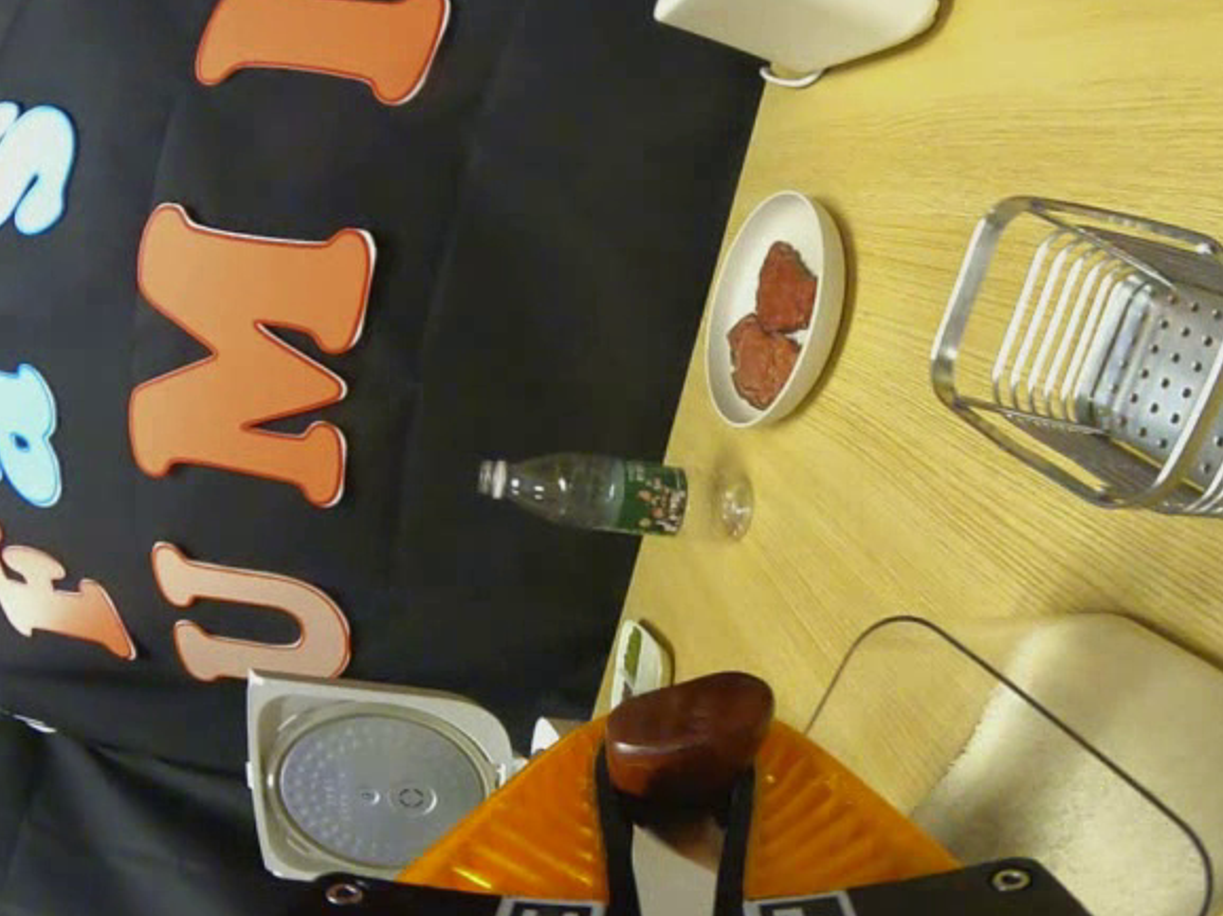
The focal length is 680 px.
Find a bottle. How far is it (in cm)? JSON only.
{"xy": [589, 496], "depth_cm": 50.2}
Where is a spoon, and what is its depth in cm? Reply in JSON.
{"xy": [688, 737], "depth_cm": 9.8}
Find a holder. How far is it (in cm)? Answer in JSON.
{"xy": [1145, 360], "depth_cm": 21.0}
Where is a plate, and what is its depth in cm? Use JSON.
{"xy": [775, 312], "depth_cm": 52.9}
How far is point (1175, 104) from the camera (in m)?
0.20
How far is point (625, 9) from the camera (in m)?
0.65
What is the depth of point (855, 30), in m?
0.37
